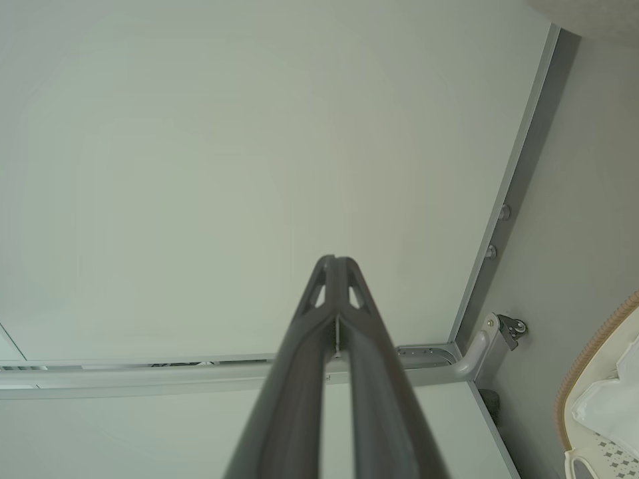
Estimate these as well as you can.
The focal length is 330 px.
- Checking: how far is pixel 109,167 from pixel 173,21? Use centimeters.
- 27.1 cm
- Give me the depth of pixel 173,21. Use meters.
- 0.486 m
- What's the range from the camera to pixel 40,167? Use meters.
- 0.572 m
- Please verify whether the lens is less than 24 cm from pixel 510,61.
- Nope
